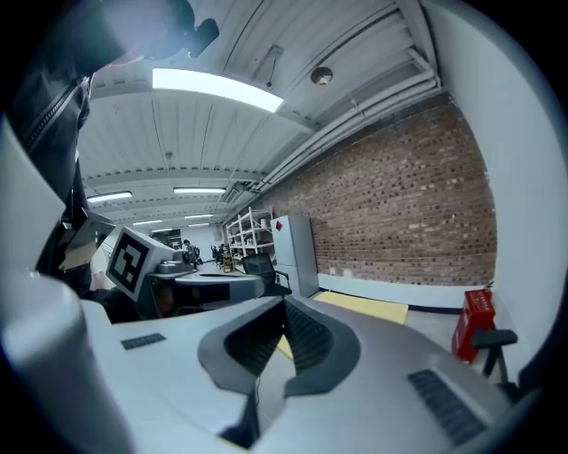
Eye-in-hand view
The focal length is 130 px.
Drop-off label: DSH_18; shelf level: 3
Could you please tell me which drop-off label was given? The drop-off label is DSH_18.
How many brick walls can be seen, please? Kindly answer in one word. One
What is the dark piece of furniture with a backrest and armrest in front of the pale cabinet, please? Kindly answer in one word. Chair
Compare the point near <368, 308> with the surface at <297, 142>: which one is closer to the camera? Closer: the point near <368, 308>
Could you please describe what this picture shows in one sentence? A fisheye view over a gripper's dark jaws shows a workshop-like room with a brick wall, a pale cabinet, shelves, an office chair and bright ceiling lights.
